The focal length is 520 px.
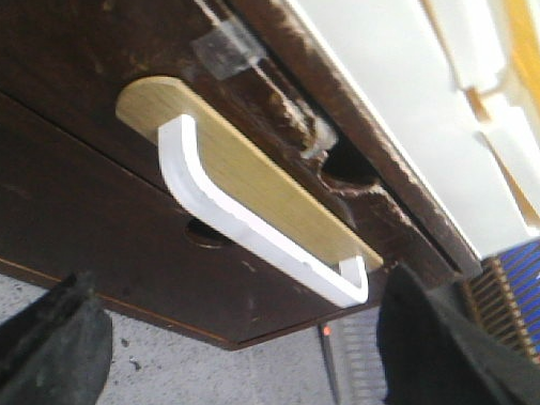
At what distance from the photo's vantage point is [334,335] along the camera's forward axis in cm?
63.3

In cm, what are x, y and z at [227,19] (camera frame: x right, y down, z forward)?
(-1.3, -5.7, 16.2)

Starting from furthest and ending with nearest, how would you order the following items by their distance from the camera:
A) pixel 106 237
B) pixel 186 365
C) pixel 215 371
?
pixel 215 371
pixel 186 365
pixel 106 237

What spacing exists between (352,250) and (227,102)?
14.0 cm

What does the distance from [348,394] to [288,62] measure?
19.95 inches

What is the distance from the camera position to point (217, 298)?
34.1cm

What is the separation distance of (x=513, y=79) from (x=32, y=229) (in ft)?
0.721

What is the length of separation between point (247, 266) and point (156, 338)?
0.104m

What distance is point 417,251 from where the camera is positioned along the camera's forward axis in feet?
1.038

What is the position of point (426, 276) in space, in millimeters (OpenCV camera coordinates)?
(101, 48, 347)

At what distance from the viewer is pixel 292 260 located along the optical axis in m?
0.228

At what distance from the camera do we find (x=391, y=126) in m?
0.224

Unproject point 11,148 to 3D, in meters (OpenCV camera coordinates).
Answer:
(-0.099, -0.021, 0.197)

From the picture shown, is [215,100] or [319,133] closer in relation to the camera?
[215,100]

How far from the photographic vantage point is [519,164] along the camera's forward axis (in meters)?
0.259

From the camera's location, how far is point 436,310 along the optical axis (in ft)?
0.306

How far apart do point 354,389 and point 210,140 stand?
1.646ft

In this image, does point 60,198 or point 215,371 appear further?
point 215,371

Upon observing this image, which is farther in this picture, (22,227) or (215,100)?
(22,227)

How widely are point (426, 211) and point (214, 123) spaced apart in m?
0.135

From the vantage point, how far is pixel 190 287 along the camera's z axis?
0.322 meters

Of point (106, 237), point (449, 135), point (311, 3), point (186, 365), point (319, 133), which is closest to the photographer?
point (311, 3)

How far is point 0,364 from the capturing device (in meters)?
0.073
